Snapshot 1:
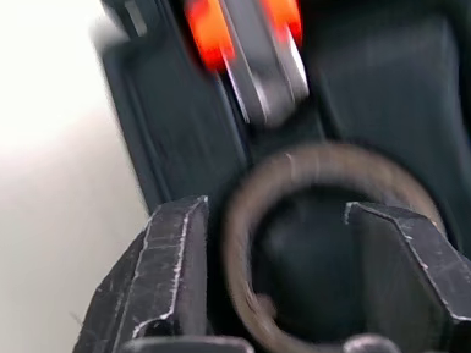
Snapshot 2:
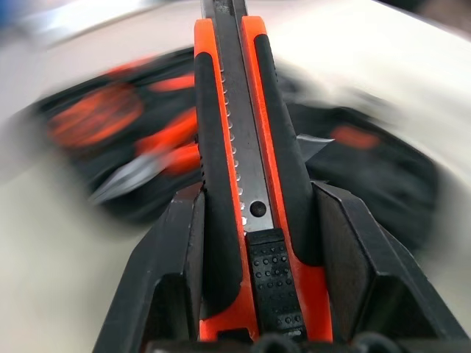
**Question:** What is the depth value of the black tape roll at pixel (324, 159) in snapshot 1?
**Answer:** The depth is 11 centimetres.

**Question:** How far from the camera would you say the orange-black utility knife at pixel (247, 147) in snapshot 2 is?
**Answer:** Approximately 10 centimetres.

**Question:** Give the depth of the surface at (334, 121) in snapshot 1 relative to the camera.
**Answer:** Maybe 12 centimetres.

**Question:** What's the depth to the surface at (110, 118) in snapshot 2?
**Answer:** 24 centimetres from the camera.

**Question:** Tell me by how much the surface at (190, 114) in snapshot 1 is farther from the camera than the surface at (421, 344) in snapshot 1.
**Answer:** 5 centimetres.

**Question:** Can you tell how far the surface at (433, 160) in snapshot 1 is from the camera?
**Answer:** Looks like 11 centimetres.

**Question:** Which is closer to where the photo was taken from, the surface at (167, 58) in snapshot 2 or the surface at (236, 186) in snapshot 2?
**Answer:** the surface at (236, 186) in snapshot 2

